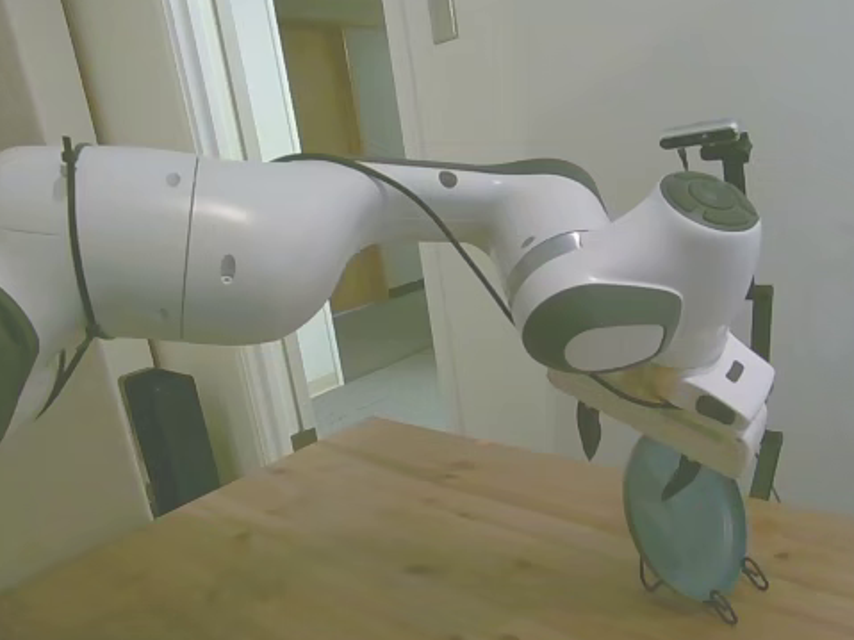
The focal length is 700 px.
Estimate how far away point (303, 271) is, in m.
0.39
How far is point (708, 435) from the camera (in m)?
0.59
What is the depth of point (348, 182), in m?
0.44
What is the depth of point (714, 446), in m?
0.59
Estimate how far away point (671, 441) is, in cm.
61.9
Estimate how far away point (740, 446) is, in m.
0.56
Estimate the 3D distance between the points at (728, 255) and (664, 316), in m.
0.06
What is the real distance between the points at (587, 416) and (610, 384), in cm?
6.8
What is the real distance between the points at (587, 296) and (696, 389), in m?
0.14
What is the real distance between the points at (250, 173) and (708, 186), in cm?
29.3
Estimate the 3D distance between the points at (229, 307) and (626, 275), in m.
0.25
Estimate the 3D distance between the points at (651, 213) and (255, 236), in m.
0.25
